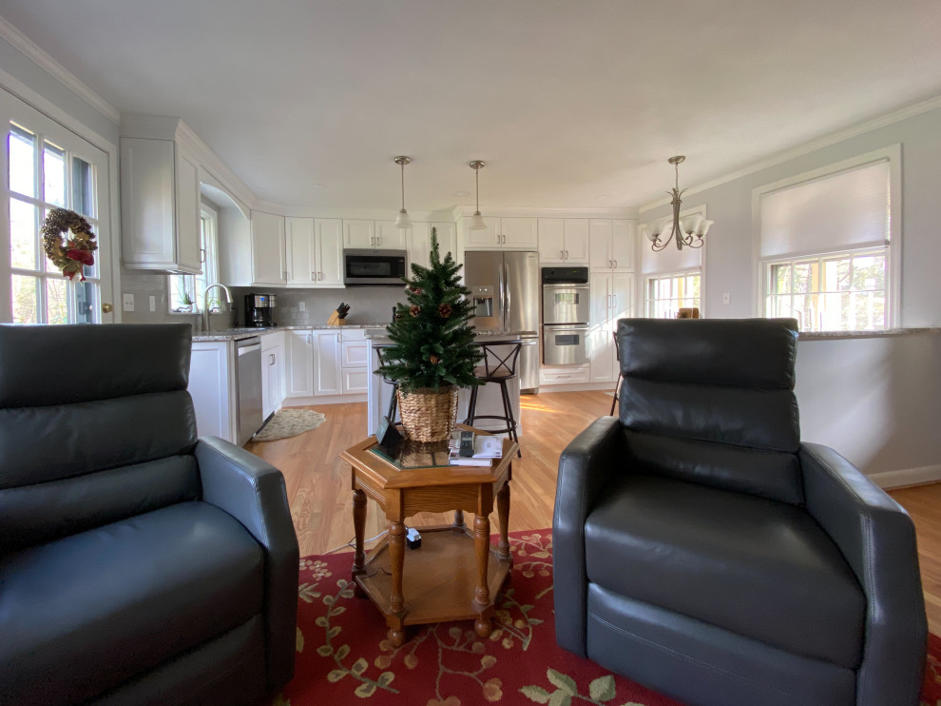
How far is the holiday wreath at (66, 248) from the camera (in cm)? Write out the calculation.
Edges: (71, 210), (71, 280)
Physical size: about 35.8 cm
Apparent size = 280 - 210 = 70 px
Focal length: about 440 px
Distance = focal length * physical size / apparent size = 440 * 35.8 / 70 = 225.0 cm
